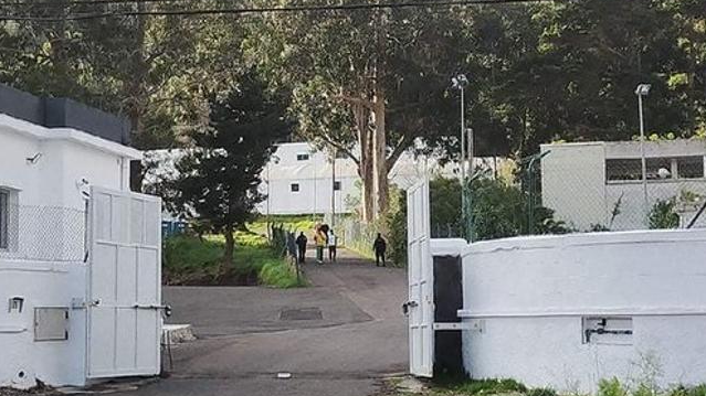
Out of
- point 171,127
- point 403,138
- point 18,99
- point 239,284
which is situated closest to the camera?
point 18,99

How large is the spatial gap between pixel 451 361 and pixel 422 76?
36.2 m

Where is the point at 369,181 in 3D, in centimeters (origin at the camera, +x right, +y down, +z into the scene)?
(77, -77, 5423)

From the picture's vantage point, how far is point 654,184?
4219cm

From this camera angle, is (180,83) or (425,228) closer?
(425,228)

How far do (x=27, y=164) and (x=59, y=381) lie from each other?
22.9ft

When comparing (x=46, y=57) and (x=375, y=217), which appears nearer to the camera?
(x=46, y=57)

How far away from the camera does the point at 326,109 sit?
55.4m

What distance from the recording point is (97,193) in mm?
16216

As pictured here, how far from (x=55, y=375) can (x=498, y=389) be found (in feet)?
20.2

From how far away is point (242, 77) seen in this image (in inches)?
1696

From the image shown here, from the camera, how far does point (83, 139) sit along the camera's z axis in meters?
22.9

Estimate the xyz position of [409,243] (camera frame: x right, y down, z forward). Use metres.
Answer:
(0.83, 0.67, 17.27)

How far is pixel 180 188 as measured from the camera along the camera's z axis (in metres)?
40.9

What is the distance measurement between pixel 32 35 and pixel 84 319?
25.4 metres

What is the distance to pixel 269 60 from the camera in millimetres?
49048

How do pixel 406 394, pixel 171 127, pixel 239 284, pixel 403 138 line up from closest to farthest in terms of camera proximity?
pixel 406 394, pixel 239 284, pixel 171 127, pixel 403 138

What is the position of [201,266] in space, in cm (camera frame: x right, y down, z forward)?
(-528, 239, 4045)

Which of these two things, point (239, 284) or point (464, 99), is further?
point (464, 99)

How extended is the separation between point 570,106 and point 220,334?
3112cm

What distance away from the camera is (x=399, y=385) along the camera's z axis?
15.8 metres

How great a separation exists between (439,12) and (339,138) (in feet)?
34.9

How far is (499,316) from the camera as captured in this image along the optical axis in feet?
48.5
